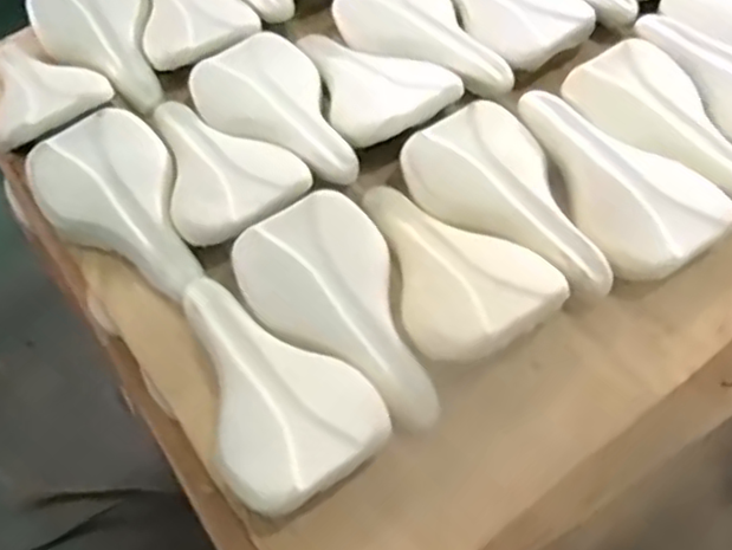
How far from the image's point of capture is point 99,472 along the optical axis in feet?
5.056

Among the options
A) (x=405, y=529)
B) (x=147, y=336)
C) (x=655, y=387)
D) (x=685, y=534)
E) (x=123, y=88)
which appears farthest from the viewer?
(x=685, y=534)

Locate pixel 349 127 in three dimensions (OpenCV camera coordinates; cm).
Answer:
(-1.6, -14.5, 74.4)

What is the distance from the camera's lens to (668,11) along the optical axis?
0.806 metres

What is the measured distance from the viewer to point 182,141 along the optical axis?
2.496 ft

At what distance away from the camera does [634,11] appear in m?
0.826

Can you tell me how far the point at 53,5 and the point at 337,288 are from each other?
1.736 feet

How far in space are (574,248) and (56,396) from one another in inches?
51.35

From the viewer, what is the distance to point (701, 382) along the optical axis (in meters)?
0.723

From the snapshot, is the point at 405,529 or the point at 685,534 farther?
the point at 685,534

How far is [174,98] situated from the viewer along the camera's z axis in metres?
0.835

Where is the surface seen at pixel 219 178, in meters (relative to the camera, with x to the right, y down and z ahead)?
(-0.135, -0.090, 0.702)

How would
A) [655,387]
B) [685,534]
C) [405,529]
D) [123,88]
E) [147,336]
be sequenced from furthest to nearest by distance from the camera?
[685,534] > [123,88] > [147,336] > [655,387] > [405,529]

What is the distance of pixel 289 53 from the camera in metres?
0.819

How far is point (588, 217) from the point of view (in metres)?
0.664

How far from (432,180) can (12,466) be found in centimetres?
115.8

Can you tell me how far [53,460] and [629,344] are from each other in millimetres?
1253

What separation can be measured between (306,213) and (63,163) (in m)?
0.253

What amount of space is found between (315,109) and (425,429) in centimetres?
35.2

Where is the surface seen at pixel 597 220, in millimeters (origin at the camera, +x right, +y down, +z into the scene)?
(201, -47, 658)

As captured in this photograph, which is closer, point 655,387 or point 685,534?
point 655,387

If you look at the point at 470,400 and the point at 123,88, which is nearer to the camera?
the point at 470,400

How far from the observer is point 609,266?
63.5cm
